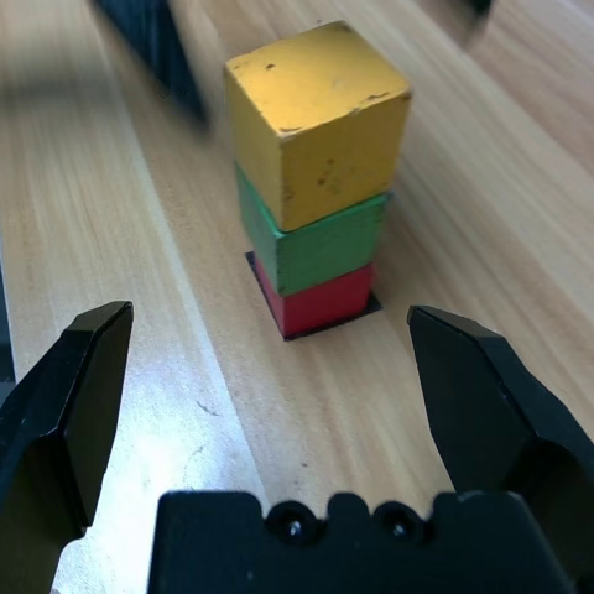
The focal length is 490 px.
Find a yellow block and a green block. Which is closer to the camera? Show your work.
Yellow block: pixel (317, 104), depth ~ 12.9 cm
Green block: pixel (328, 248), depth ~ 17.2 cm
Compare the depths: 12.9 < 17.2
Answer: yellow block
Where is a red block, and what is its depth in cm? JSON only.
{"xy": [337, 300], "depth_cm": 20.5}
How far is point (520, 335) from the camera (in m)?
0.21
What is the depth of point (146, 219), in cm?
26.6
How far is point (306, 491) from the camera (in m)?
0.19
